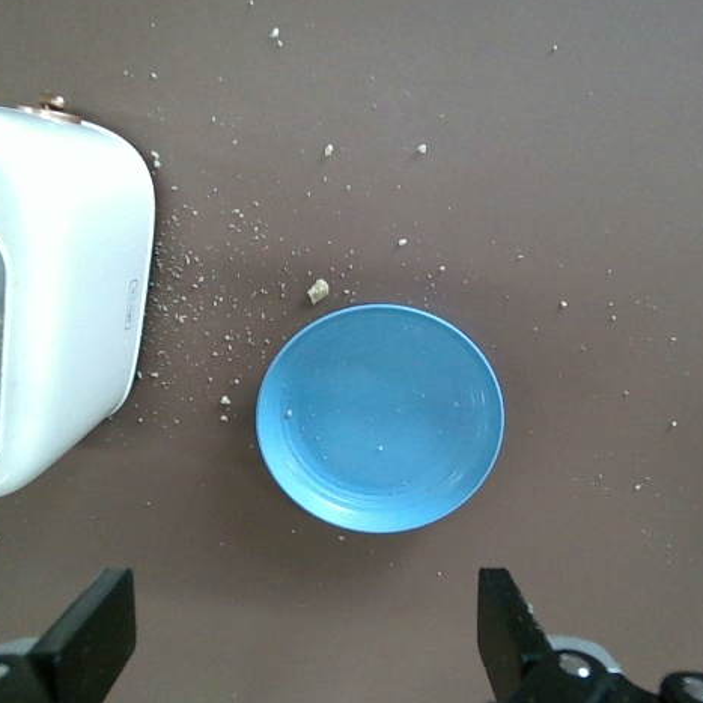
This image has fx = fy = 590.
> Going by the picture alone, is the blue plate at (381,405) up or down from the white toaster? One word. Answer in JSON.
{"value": "down"}
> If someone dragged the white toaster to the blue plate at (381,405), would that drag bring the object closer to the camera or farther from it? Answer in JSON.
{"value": "farther"}
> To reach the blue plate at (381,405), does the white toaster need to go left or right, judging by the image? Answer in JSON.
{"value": "right"}
